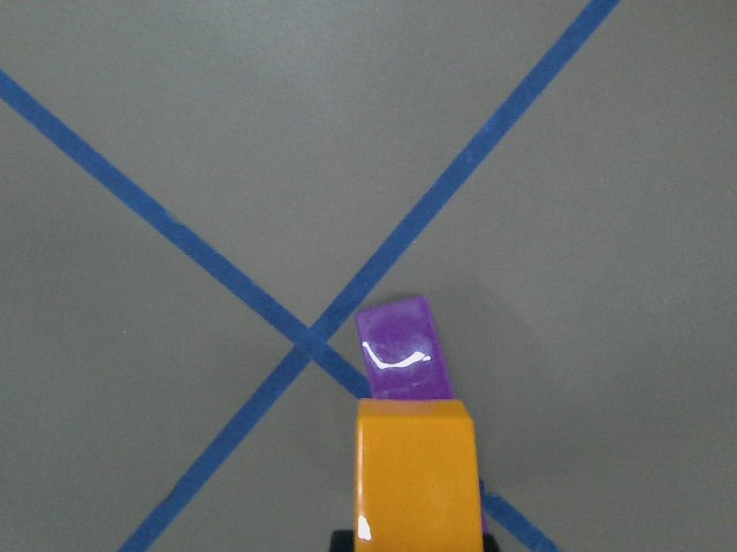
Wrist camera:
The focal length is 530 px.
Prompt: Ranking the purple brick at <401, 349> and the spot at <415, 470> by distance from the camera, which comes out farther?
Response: The purple brick is the farther one.

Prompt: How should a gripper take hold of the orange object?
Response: Gently, by two opposite sides

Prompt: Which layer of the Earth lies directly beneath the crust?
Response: The mantle

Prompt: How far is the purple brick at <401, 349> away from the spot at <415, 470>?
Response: Estimated: 7.5cm.

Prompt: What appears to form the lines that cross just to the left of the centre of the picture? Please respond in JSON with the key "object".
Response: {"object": "strips of blue tape"}

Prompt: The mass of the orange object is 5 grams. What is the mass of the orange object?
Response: The orange object has a mass of 5 grams.

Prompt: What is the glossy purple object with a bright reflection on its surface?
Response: It appears to be a smooth, rectangular purple block.

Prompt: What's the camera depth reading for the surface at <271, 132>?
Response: It's roughly 23.7cm from the lens.

